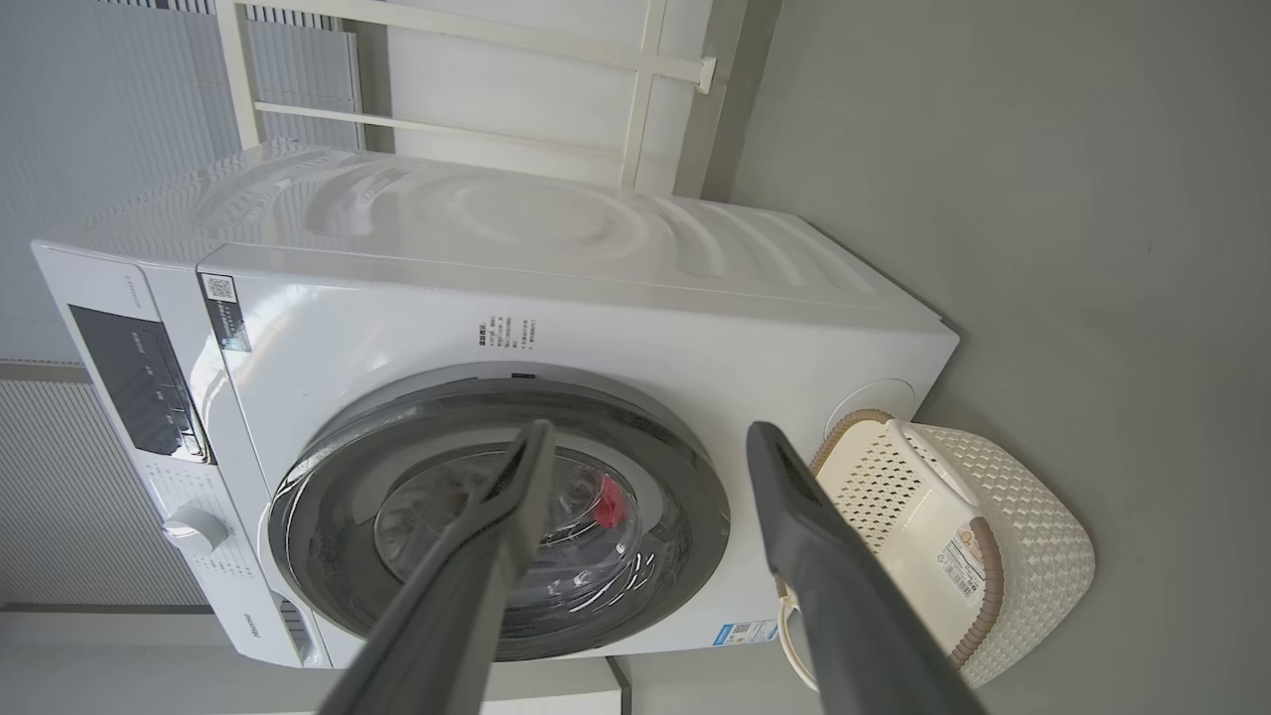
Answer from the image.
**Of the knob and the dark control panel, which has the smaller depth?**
The dark control panel.

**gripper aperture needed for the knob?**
5.2 centimeters.

